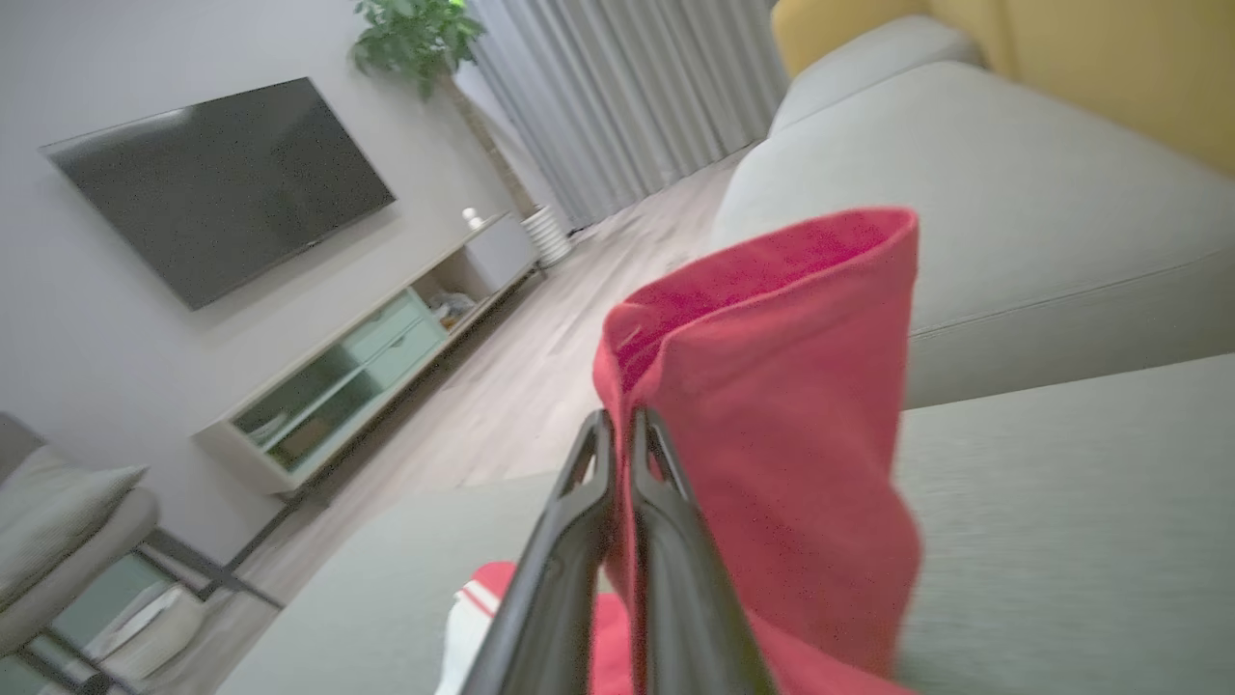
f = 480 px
Operator: The red garment is how far from the camera (centimeters)?
Robot: 13.4 cm
Operator: Is the wall television's width under 100 cm? (Y/N)
Robot: Y
